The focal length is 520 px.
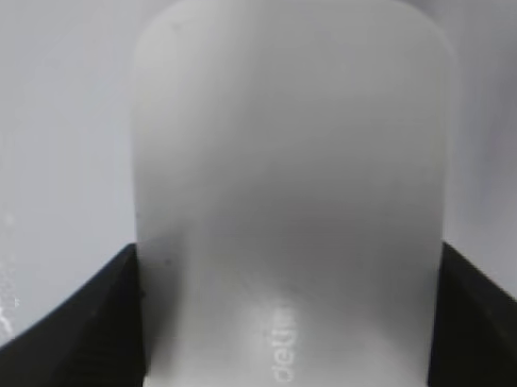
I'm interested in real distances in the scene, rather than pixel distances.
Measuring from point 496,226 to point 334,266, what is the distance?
5.25 inches

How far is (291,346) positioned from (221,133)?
0.048m

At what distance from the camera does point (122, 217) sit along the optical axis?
228 mm

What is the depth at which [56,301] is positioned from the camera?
0.240m

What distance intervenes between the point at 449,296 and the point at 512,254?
0.137 meters

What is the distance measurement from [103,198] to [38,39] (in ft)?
0.227

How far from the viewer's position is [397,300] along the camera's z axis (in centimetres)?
10.8

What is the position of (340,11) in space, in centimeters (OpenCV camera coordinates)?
(1.5, -3.3, 9.2)

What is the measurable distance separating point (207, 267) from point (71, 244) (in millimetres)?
143

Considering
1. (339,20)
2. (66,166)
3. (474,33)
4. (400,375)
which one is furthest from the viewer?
(66,166)

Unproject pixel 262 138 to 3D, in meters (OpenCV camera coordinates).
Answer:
(0.001, -0.010, 0.099)

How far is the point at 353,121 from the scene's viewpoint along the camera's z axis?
0.319 ft

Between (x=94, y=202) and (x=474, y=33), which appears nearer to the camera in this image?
(x=474, y=33)

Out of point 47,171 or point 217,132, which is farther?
point 47,171

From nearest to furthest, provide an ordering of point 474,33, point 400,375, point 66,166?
point 400,375 → point 474,33 → point 66,166

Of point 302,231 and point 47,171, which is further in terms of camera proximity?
point 47,171

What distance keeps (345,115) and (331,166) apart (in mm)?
10

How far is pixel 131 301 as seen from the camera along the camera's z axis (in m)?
0.102

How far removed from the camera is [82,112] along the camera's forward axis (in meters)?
0.220

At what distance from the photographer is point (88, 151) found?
22.3cm

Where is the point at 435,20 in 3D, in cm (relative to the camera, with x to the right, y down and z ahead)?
(6.9, -6.8, 19.7)

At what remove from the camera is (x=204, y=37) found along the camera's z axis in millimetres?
95

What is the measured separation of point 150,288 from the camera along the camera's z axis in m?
0.110
